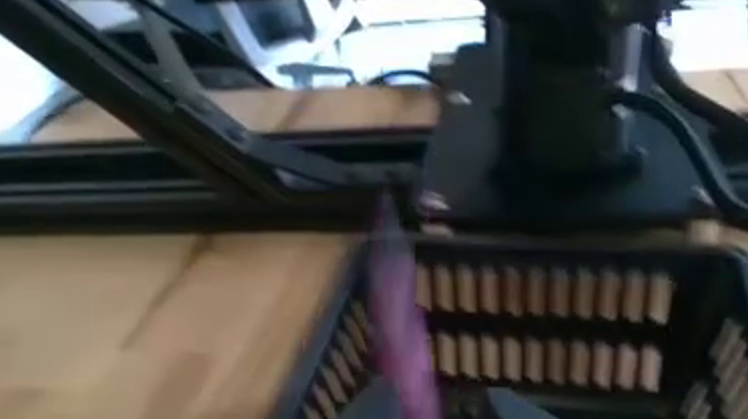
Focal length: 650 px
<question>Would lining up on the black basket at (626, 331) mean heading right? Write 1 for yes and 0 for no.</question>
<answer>1</answer>
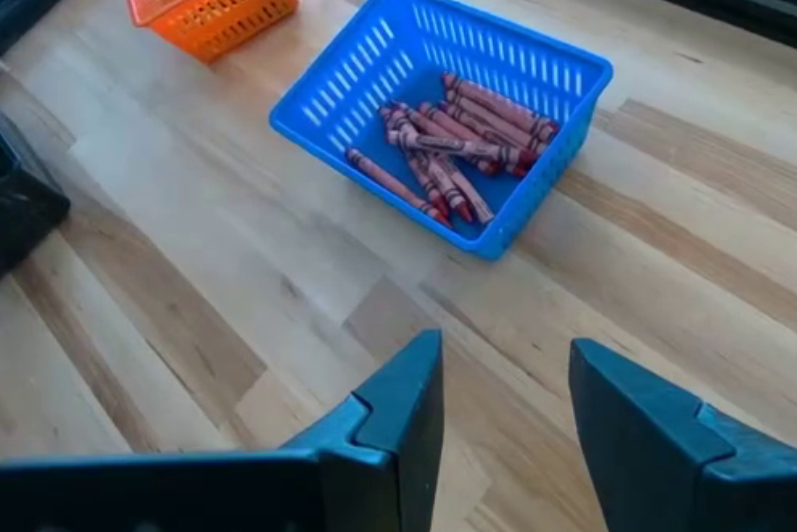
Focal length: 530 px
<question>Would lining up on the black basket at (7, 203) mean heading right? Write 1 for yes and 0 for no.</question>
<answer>0</answer>
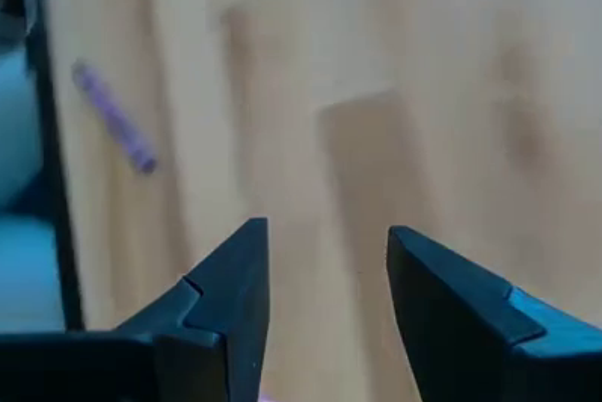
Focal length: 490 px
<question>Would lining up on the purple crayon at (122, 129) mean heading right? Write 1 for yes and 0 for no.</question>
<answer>0</answer>
